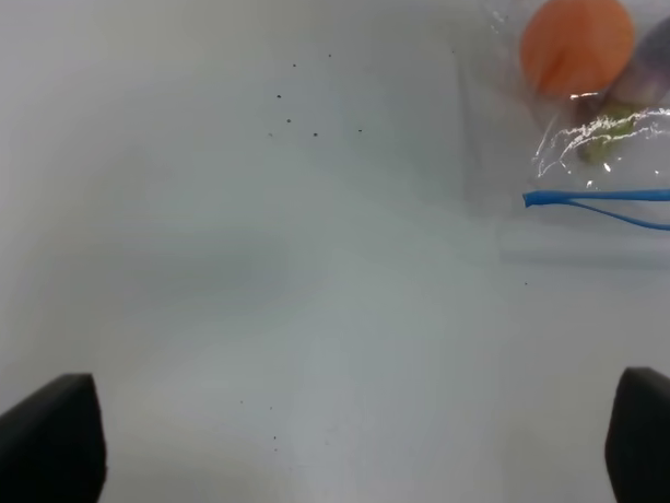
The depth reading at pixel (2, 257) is 41.0 cm.
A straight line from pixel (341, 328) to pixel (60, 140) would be 22.4 cm long.
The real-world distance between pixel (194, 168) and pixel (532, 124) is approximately 22.9 cm.
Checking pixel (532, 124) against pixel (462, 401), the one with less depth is pixel (462, 401).
